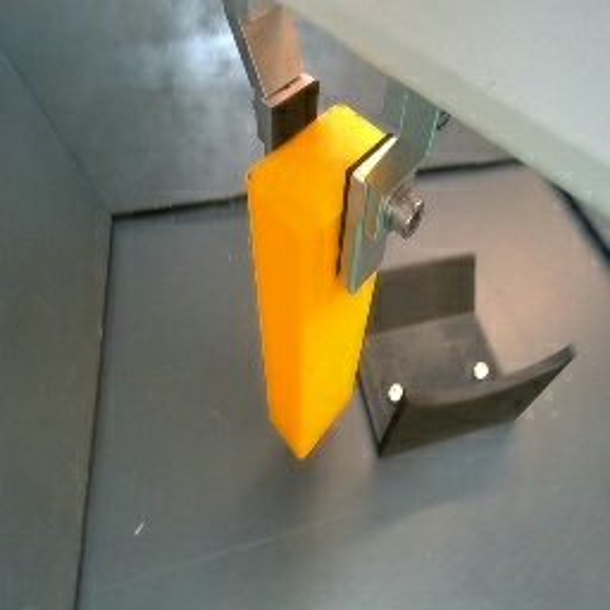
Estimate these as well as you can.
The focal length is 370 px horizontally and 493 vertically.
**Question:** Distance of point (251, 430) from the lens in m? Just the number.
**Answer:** 0.286

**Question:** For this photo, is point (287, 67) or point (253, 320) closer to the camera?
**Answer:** point (287, 67)

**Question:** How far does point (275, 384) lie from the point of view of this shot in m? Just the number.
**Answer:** 0.207

